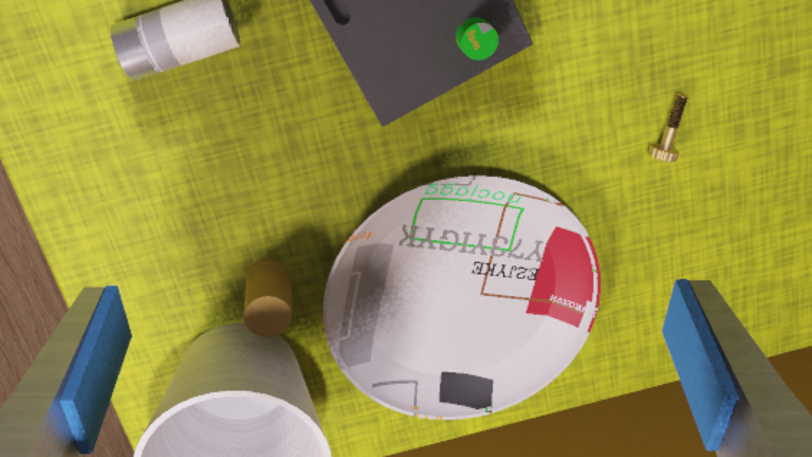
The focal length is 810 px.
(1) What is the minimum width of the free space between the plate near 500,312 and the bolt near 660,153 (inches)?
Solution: 1.9
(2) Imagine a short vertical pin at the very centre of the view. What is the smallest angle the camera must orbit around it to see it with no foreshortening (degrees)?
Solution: 62
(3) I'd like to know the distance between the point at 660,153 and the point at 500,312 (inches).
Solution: 4.7
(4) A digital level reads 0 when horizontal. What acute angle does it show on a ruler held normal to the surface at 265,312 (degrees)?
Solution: 90
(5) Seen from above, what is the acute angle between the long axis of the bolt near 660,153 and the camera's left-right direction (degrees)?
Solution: 79
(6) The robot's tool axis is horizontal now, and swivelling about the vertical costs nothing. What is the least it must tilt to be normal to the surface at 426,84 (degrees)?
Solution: 90
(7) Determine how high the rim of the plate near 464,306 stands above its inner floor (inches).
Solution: 0.5
